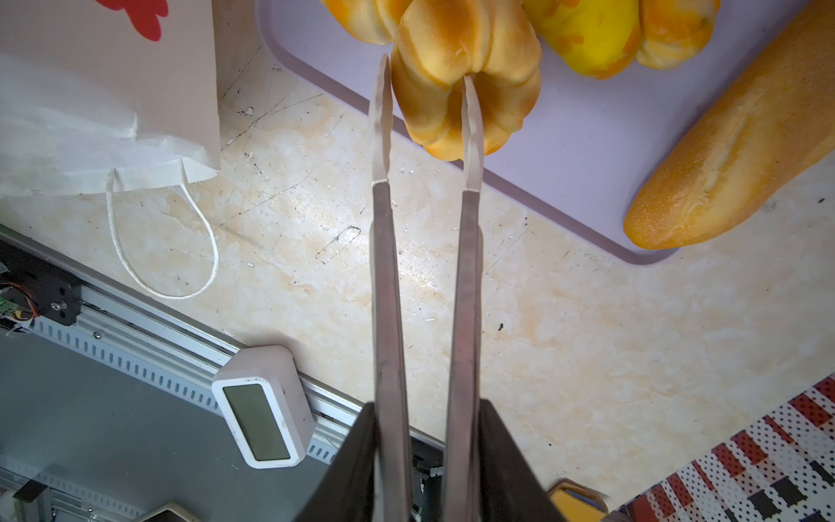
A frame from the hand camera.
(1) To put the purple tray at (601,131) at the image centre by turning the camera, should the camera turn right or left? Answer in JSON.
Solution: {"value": "right"}
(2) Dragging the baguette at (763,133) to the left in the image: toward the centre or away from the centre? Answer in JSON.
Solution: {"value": "toward the centre"}
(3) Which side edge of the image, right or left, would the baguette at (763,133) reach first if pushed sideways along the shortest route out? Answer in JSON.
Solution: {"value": "right"}
